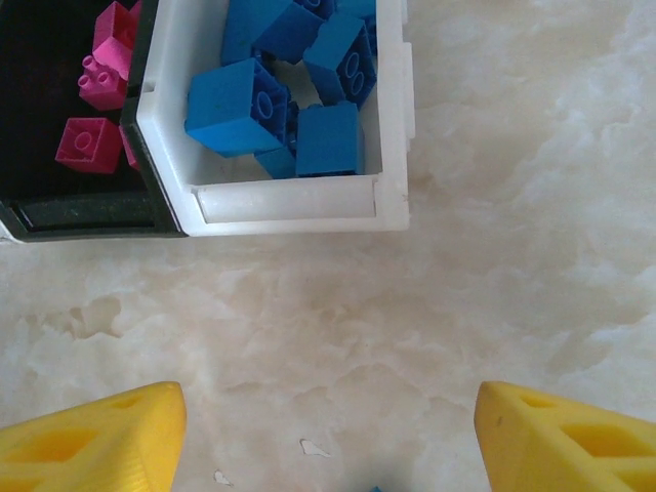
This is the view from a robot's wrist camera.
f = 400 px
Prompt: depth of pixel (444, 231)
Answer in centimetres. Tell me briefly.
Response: Relative to the camera, pixel (444, 231) sits at a depth of 21.6 cm.

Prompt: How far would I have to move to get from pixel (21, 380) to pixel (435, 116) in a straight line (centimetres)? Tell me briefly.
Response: Taking depth into account, pixel (21, 380) and pixel (435, 116) are 30.9 cm apart.

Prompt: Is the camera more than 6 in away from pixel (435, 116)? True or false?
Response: true

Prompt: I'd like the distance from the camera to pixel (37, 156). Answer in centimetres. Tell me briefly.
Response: The distance between the lens and pixel (37, 156) is 25.3 cm.

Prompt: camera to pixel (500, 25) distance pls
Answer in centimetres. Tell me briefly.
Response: Seen from the camera, pixel (500, 25) lies at a depth of 23.9 cm.

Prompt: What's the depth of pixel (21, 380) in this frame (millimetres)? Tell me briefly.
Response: Along the camera's viewing axis, pixel (21, 380) is 259 mm out.

